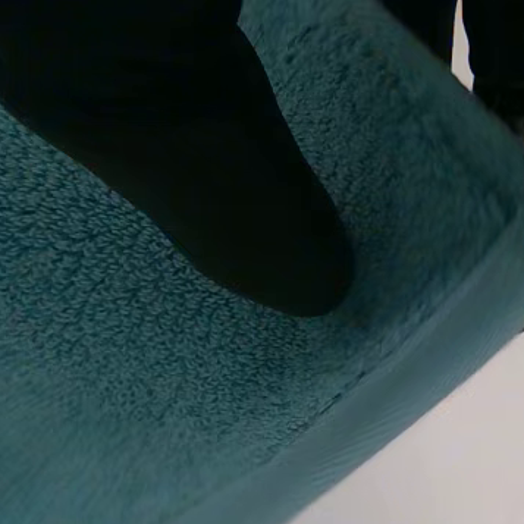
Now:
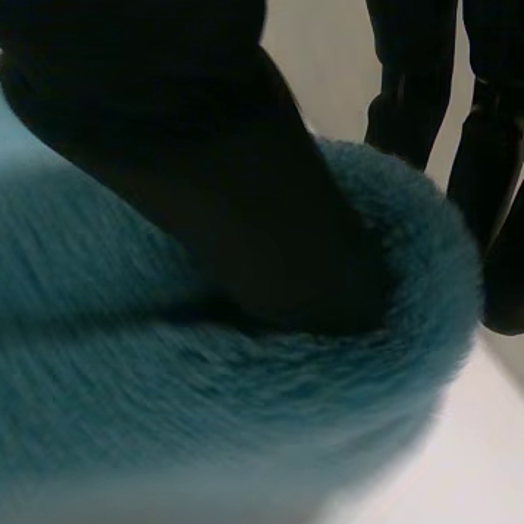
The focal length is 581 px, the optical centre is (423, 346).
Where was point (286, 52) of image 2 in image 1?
out of view
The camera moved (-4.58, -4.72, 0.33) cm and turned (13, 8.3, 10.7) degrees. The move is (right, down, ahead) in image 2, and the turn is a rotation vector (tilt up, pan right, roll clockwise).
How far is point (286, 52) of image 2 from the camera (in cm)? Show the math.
Same point in image 1: out of view, so can't triangulate
Depth ≈ 66.2 cm
